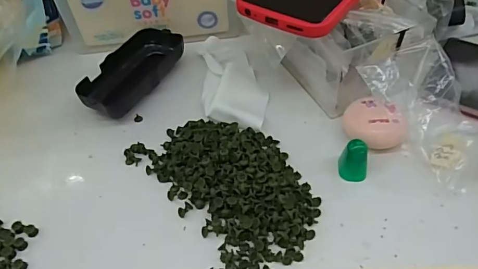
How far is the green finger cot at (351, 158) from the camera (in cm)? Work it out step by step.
Endpoints: (353, 139), (353, 182)
Real size: about 3.1 cm
Size in the image = 182 - 139 = 43 px
Focal length: about 410 px
Depth = focal length * real size / size in the image = 410 * 3.1 / 43 = 29.6 cm
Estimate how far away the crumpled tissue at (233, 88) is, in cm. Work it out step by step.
Endpoints: (240, 38), (240, 127)
Real size: about 8.2 cm
Size in the image = 127 - 38 = 89 px
Depth = focal length * real size / size in the image = 410 * 8.2 / 89 = 37.8 cm
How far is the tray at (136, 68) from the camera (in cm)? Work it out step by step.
Endpoints: (94, 109), (175, 33)
Real size: about 10.4 cm
Size in the image = sqrt((175 - 94)^2 + (109 - 33)^2) = 111 px
Depth = focal length * real size / size in the image = 410 * 10.4 / 111 = 38.4 cm
